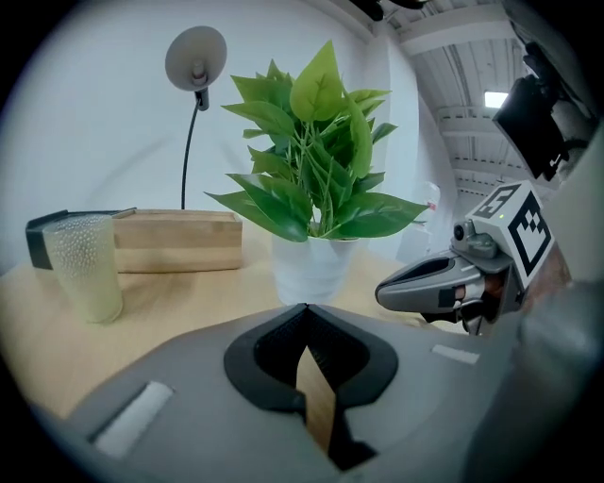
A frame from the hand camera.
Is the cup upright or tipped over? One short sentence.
The cup is standing upright.
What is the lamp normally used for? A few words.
Giving light
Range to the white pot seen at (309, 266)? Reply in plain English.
Seen from the camera, the white pot seen at (309, 266) lies at a depth of 133mm.
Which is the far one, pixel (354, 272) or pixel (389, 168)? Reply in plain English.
Between pixel (354, 272) and pixel (389, 168), the more distant from the lens is pixel (389, 168).
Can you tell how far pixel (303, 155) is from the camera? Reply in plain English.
The distance between the lens and pixel (303, 155) is 122mm.
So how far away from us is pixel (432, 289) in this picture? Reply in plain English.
Looking through the camera, pixel (432, 289) is about 84mm away.
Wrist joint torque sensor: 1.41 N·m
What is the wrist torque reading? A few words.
1.41 N·m
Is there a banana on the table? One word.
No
